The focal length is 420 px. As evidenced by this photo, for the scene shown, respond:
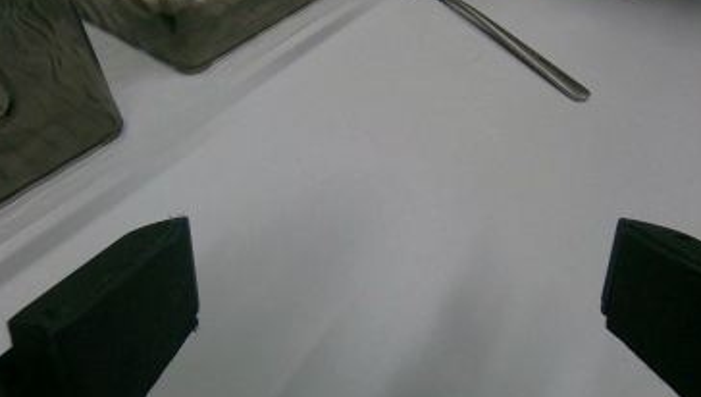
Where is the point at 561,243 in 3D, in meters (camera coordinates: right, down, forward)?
(0.090, 0.019, 0.175)

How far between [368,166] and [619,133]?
0.142 meters

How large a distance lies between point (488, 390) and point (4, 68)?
19.2 cm

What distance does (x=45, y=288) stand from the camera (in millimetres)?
146

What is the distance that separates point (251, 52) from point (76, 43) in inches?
3.84

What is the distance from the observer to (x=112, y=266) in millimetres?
70

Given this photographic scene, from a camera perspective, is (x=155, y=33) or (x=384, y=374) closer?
(x=384, y=374)

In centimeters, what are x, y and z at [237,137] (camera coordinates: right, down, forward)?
(-5.3, -2.8, 19.8)

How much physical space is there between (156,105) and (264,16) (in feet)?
0.269

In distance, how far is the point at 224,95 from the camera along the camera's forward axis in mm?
215

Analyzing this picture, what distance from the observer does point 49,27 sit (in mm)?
146

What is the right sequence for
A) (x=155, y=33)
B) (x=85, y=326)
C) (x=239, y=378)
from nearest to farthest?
1. (x=85, y=326)
2. (x=239, y=378)
3. (x=155, y=33)

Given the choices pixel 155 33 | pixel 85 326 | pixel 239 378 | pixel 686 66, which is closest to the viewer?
pixel 85 326

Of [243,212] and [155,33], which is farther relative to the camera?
[155,33]

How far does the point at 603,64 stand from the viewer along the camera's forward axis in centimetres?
26.4

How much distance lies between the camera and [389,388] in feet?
0.440

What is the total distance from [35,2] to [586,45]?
298 mm

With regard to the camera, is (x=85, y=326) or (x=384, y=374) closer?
(x=85, y=326)

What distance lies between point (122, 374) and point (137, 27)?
20.4 centimetres

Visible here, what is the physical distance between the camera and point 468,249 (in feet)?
0.556

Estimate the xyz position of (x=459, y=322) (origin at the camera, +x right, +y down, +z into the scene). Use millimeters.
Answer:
(40, 45, 150)

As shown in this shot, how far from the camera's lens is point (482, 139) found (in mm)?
211

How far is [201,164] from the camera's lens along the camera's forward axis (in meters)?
0.186
